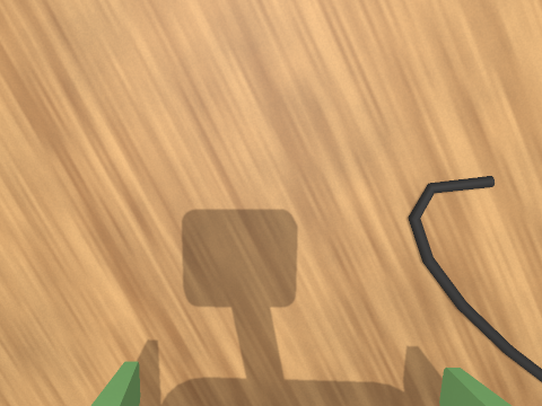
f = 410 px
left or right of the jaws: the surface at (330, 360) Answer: right
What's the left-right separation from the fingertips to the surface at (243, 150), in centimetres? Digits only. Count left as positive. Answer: 1.6
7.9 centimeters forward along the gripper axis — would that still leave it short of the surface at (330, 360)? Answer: No
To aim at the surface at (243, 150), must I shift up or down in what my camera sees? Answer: up
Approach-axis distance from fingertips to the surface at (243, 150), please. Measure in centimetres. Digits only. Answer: 3.6
